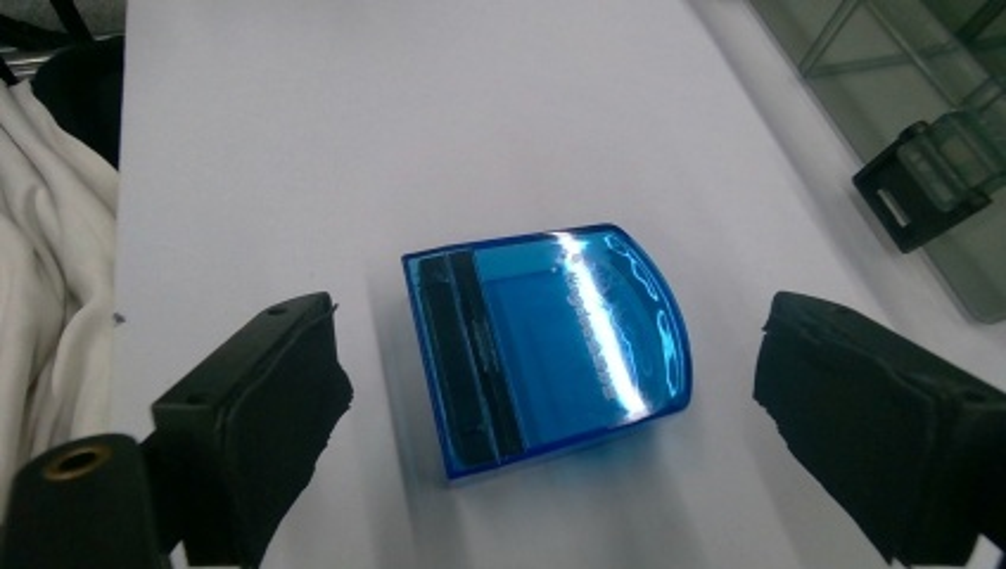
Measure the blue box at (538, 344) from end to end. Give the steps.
True size ≈ 5.8 cm
Opposite edges: (426, 367), (682, 316)
Size in pixels = √((682 - 426)² + (367 - 316)²) = 261 px
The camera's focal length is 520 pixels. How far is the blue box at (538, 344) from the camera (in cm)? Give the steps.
Depth = focal length · true size / size in pixels = 520 · 5.8 / 261 = 11.6 cm
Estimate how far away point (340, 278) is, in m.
0.137
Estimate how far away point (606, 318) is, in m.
0.114
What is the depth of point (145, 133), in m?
0.154
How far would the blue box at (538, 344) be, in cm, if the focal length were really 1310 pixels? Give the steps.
Depth = focal length · true size / size in pixels = 1310 · 5.8 / 261 = 29.1 cm
